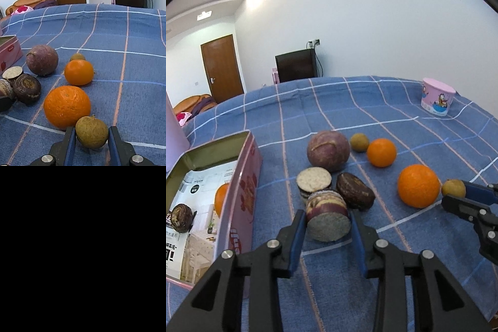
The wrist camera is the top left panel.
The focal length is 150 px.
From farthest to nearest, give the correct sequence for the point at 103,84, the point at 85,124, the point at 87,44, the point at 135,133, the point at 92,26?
the point at 92,26, the point at 87,44, the point at 103,84, the point at 135,133, the point at 85,124

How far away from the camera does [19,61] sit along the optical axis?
0.28m

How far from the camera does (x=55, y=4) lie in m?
3.21

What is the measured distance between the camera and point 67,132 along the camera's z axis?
104 mm

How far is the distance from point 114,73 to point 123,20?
21.5cm

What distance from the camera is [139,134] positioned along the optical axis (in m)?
0.13

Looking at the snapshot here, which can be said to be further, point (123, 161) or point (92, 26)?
point (92, 26)

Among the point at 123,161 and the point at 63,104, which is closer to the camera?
the point at 123,161

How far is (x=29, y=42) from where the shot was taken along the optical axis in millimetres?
360

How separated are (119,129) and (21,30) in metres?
0.46

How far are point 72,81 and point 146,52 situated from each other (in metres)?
0.16

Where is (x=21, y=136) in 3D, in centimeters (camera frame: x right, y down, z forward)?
(-6.6, 5.6, 13.9)

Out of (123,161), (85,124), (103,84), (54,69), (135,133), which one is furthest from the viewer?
(54,69)

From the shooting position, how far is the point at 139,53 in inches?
10.00

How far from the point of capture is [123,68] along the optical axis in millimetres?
220

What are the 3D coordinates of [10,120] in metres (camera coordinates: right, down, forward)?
(-0.087, 0.044, 0.158)

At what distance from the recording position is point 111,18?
36.3 cm

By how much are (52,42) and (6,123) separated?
23.1 cm

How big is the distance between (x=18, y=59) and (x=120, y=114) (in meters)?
0.24

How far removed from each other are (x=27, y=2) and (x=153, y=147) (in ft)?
13.32

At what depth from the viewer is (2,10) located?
3420mm

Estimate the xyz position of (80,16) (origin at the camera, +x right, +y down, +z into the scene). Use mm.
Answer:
(-8, -190, 391)

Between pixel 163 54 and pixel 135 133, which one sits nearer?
pixel 135 133
